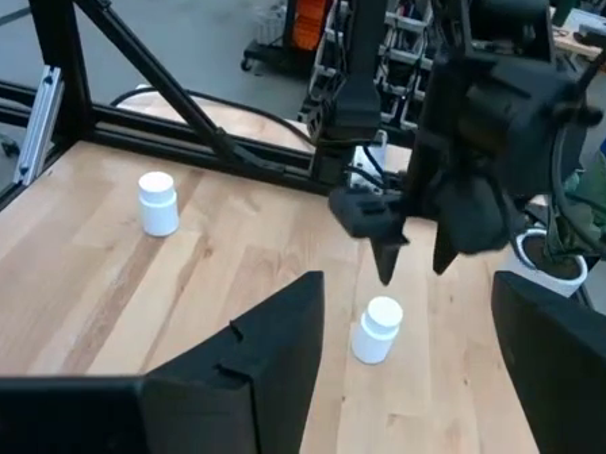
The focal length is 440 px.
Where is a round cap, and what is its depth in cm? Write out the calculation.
Pixel: (156, 181)
Edges: (140, 188), (173, 188)
Size in pixels = 173 - 140 = 33 px
True size ≈ 3.5 cm
Depth = focal length × true size / size in pixels = 440 × 3.5 / 33 = 46.7 cm
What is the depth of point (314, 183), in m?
0.642
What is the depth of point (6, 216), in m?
0.494
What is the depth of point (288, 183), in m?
0.642
